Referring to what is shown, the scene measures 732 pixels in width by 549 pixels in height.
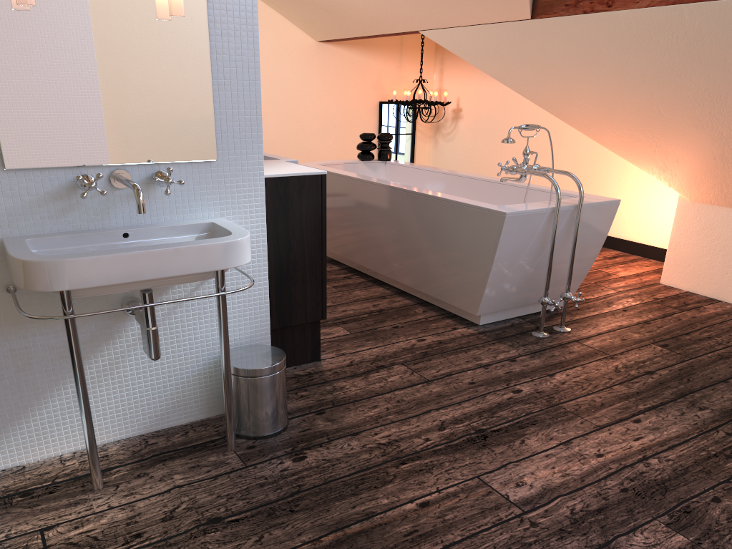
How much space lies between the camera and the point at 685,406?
8.19ft

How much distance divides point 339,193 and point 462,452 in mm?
2305

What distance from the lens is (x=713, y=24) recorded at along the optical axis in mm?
2944

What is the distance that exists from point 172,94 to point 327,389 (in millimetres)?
1275

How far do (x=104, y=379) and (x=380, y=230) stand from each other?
2028 millimetres

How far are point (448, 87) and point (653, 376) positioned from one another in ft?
14.4

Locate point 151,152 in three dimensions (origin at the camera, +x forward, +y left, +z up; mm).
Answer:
(1941, 652, 368)

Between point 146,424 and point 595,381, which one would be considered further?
point 595,381

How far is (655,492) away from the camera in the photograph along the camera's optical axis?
196 cm

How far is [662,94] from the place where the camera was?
344 cm

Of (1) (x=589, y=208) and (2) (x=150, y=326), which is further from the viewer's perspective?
(1) (x=589, y=208)

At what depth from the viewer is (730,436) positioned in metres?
2.28

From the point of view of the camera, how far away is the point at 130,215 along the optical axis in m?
1.97

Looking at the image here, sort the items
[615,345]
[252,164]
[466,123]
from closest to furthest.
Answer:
[252,164] < [615,345] < [466,123]

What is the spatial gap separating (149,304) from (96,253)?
193 millimetres

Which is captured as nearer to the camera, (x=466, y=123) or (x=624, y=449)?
(x=624, y=449)

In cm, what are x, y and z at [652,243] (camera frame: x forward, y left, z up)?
(474, -213, 23)

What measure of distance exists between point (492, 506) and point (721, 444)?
0.95m

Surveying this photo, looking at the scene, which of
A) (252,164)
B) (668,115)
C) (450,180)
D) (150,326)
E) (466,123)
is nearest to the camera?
(150,326)

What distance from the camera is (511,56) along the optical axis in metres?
4.10

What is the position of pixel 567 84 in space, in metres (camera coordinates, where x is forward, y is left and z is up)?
(3.91, -1.23, 1.15)

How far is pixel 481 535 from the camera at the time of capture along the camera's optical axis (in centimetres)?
176

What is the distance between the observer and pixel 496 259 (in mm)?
2980
